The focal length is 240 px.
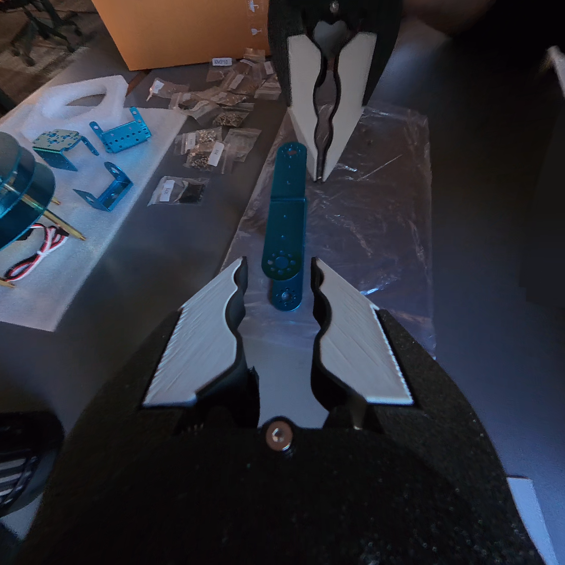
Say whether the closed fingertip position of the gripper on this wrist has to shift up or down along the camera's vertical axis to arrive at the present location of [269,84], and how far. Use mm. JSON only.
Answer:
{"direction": "up", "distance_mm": 265}

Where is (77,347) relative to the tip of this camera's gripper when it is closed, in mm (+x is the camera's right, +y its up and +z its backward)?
(-165, -66, -38)

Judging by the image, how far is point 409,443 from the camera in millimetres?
54

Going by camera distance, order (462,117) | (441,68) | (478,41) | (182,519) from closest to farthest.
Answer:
(182,519), (462,117), (441,68), (478,41)

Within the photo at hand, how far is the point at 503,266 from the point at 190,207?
0.289 meters

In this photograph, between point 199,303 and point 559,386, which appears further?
point 559,386

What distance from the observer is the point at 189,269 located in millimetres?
215

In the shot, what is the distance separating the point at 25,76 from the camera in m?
2.136

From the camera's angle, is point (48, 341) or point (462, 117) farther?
point (462, 117)

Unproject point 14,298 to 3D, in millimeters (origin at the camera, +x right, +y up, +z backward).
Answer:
(-240, -14, -212)

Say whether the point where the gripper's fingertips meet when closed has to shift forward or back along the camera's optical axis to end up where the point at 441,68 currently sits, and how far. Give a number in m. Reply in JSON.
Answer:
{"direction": "forward", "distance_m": 0.172}

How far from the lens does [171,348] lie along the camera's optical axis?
76mm

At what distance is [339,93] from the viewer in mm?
187

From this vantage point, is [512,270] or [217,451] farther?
[512,270]

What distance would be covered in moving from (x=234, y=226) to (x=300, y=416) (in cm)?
17.3

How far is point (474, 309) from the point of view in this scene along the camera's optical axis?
180 millimetres

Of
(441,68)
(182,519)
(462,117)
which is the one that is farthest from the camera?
(441,68)

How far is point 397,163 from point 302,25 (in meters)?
0.148

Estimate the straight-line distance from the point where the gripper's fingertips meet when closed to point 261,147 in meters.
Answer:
0.197

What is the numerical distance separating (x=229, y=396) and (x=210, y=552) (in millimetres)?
35

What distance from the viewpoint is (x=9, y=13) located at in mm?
2738

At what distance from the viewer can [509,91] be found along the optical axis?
29.2 cm

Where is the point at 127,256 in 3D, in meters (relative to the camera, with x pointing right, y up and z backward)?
(-0.149, 0.025, -0.227)

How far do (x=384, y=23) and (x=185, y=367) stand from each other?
24.3 cm

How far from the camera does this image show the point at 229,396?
71mm

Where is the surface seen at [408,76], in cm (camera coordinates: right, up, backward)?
(17.1, 28.2, -32.4)

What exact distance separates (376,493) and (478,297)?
196 mm
